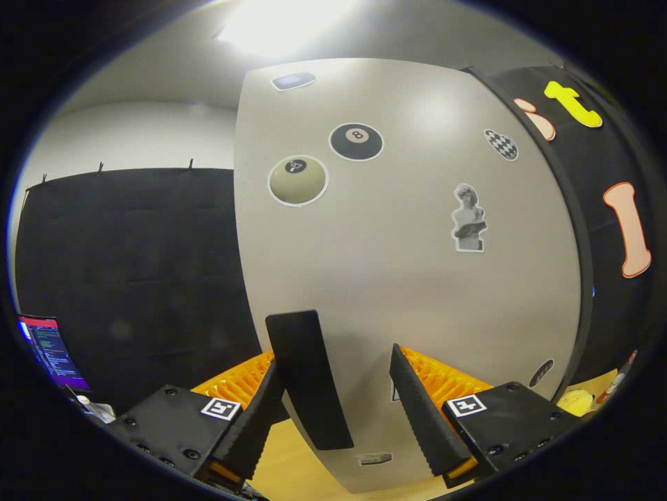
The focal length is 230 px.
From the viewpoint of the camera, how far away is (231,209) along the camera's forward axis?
0.893m

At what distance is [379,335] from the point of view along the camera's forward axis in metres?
0.138

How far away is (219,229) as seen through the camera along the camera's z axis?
2.756 feet

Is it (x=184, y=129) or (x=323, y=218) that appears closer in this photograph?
(x=323, y=218)

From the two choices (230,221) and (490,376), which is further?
(230,221)

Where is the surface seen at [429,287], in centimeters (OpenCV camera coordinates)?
(6.4, 2.8, 14.1)

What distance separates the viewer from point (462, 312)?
13.8cm

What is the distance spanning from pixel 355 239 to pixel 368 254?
1.4 centimetres

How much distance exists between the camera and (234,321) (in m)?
0.779

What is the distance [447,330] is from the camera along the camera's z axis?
137 millimetres

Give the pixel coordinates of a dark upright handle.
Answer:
(307, 380)

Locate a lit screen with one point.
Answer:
(49, 353)

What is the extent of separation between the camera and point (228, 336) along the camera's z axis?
745 mm

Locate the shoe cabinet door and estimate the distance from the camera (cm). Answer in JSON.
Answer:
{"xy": [406, 278], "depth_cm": 14.2}

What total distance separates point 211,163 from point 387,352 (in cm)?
142.8

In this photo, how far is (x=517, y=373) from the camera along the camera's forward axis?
128mm

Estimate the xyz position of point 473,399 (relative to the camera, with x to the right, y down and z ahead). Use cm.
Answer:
(5.4, 6.6, 5.7)

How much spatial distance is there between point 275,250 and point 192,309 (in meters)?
0.765

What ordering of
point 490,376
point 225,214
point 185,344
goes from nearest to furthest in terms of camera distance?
point 490,376 < point 185,344 < point 225,214

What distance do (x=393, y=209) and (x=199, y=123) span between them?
5.497 feet
